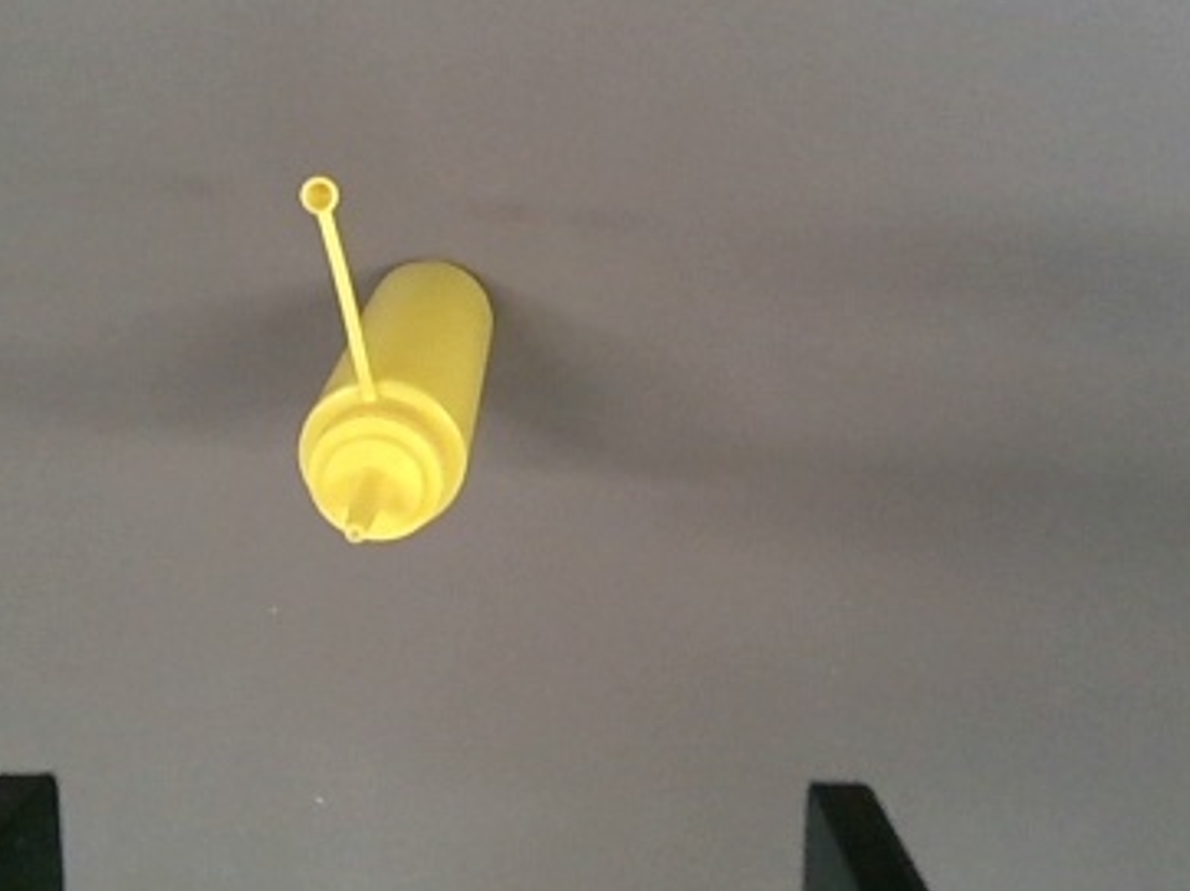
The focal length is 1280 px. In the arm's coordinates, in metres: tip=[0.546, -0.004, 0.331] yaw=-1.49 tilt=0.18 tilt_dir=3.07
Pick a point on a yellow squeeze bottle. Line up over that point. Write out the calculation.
Yellow squeeze bottle: pixel (392, 425)
Going straight down, the gripper lands at: (513, 252)
Offset right in the picture ≈ -0.028 m
Offset up in the picture ≈ -0.017 m
Picture right, in the arm's axes = (cos(yaw), sin(yaw)) = (cos(-1.49), sin(-1.49)) = (0.081, -0.997)
Picture up, in the arm's axes = (-sin(yaw), cos(yaw)) = (0.997, 0.081)
Move = offset right · picture right + offset up · picture up = -0.028 · (0.081, -0.997) + (-0.017) · (0.997, 0.081) = (-0.019, 0.027) m
Goal = tip + move = (0.546, -0.004) + (-0.019, 0.027) = (0.527, 0.023) m
Length of the move = √((-0.019)² + 0.027²) = 0.033 m
Lined up before moving (within 0.02 m)? 0.033 ≥ 0.02, so no
